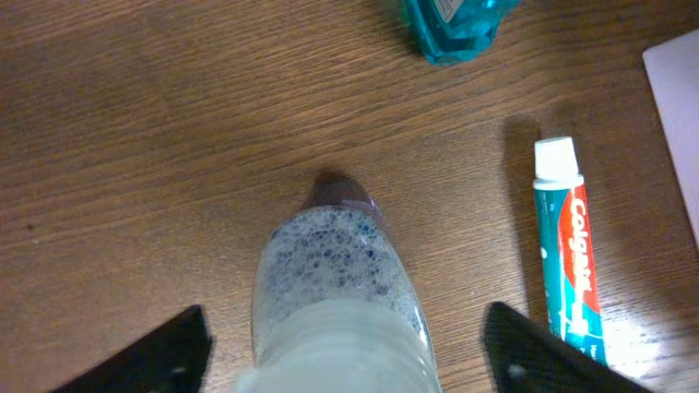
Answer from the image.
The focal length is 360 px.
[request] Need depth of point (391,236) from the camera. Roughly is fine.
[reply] Depth: 194 mm.
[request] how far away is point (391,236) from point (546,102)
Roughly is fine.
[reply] Just about 107 mm.
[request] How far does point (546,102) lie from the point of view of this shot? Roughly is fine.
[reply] 183 mm from the camera.
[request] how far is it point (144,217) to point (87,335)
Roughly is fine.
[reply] ~81 mm
